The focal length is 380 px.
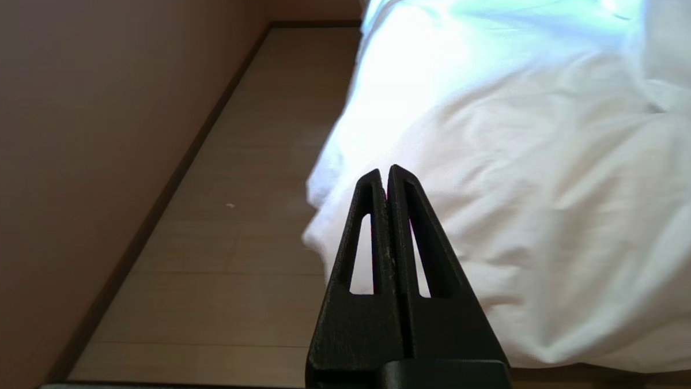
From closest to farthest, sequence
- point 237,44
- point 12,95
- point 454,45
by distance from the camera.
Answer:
point 454,45, point 12,95, point 237,44

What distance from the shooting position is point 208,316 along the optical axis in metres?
0.930

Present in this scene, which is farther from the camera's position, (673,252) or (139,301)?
(139,301)

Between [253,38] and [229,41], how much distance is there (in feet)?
1.211

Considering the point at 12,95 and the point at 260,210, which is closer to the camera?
the point at 12,95

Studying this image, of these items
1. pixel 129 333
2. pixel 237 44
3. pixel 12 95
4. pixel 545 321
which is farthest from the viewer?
pixel 237 44

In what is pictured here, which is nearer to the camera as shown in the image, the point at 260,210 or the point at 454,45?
the point at 454,45

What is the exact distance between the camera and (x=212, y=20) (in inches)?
62.82

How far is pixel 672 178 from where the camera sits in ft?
1.009

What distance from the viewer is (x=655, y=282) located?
0.949 feet

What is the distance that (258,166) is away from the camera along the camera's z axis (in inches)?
53.49

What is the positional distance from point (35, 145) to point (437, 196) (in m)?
0.824

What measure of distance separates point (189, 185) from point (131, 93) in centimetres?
34.6

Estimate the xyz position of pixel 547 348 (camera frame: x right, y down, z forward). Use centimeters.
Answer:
(18.7, 14.3, 34.6)

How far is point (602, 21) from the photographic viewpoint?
0.603 meters

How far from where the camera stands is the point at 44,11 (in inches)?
31.50

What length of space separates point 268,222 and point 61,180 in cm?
51.6

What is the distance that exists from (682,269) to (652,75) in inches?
9.21

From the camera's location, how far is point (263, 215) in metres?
1.178

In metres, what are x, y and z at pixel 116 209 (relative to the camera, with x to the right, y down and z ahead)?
(-0.609, 0.040, 1.013)

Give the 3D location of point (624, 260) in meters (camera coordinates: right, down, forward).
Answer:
(0.234, 0.056, 0.312)

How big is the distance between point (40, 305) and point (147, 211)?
0.405 meters

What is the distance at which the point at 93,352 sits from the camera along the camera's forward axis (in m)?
0.873
